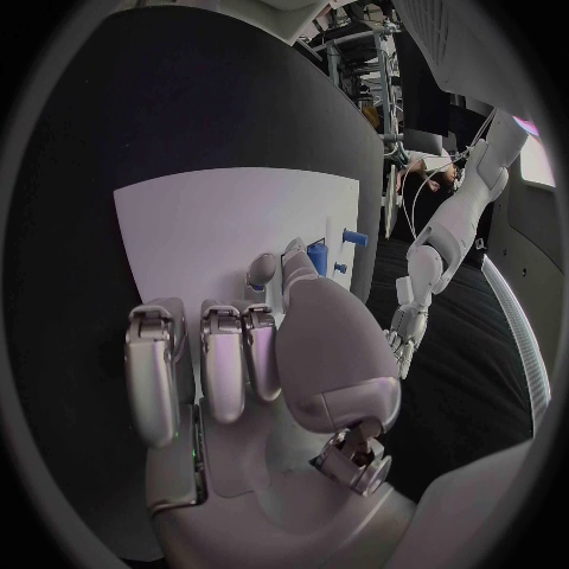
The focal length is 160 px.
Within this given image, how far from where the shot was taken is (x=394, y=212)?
1436mm

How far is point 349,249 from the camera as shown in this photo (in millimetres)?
314

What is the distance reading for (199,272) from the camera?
0.105 metres

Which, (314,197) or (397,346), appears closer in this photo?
(314,197)

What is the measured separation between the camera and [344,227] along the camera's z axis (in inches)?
10.45

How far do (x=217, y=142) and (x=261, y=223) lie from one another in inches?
2.57

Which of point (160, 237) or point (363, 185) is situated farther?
point (363, 185)

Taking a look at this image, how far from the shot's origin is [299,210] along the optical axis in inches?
6.70

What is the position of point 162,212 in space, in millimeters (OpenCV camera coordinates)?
(-71, -35, 78)

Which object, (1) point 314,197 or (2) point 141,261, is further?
(1) point 314,197

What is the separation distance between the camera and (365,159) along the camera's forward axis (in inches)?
12.92

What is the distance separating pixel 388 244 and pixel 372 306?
1316mm

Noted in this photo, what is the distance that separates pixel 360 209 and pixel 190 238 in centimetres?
38.7

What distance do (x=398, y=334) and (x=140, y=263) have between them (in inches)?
18.34

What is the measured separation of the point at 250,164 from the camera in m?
0.115

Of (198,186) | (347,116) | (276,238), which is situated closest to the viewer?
(198,186)

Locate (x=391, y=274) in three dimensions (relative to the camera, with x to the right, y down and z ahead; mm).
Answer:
(1217, -85, 1490)

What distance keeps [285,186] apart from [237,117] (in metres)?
0.069

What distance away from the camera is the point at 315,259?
17.1cm

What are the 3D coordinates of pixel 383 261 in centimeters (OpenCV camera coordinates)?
(125.2, -22.1, 169.1)

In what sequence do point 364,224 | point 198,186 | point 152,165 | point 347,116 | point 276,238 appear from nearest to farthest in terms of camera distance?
point 152,165
point 198,186
point 276,238
point 347,116
point 364,224

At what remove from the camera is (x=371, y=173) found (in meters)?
0.385

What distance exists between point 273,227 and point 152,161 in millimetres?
109
